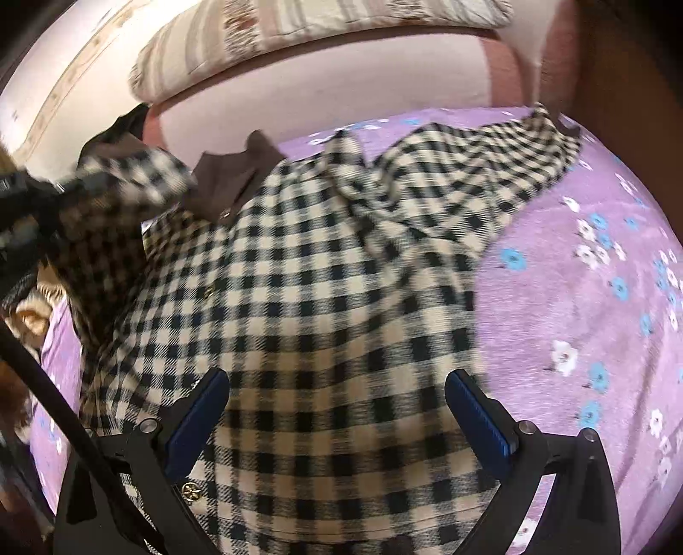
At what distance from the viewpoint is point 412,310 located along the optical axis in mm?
149

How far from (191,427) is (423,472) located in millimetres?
118

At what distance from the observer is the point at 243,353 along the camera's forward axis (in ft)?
0.597

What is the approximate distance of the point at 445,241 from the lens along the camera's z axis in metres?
0.175

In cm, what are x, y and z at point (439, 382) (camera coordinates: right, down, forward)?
(5.7, 4.9, 13.1)

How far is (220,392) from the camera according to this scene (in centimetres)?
9.6

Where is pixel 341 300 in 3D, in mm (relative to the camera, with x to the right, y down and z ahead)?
(3, 5, 194)

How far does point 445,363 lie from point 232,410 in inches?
5.59

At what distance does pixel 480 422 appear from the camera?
0.241ft

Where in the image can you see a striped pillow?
[298, 25]

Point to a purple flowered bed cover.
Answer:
(598, 299)

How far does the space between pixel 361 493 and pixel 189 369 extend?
15.9cm

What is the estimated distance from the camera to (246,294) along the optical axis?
21.0 centimetres

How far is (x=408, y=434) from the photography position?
0.122 meters

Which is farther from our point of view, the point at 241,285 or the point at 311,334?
the point at 241,285

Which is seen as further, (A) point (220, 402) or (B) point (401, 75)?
(B) point (401, 75)

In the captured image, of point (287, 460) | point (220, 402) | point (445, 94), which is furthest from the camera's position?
point (445, 94)

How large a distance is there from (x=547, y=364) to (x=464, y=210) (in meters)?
0.131

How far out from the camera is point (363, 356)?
151 millimetres

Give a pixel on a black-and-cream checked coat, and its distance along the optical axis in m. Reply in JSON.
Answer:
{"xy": [324, 290], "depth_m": 0.202}
